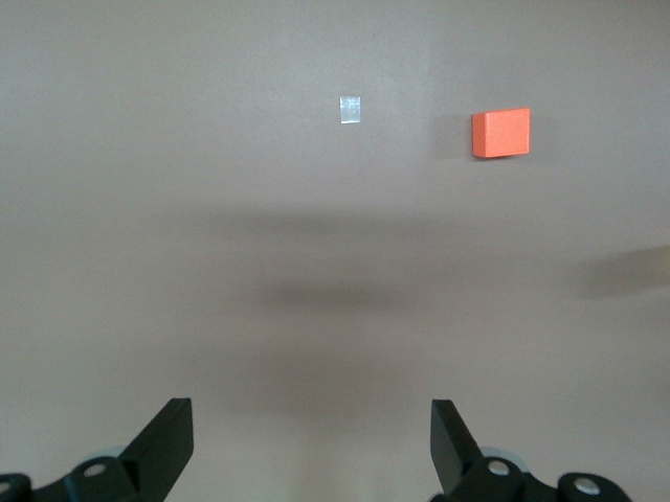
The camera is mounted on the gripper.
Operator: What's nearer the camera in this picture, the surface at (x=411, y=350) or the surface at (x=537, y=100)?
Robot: the surface at (x=537, y=100)
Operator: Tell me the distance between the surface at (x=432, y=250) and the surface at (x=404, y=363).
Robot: approx. 16.9cm
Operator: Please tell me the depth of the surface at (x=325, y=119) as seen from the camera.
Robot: approx. 49.4cm
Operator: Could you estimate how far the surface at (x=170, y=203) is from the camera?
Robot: approx. 52.3cm
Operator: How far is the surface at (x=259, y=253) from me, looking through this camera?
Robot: approx. 53.9cm
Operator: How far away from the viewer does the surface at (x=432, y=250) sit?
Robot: approx. 53.5cm
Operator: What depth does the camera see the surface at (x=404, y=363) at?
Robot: approx. 57.7cm
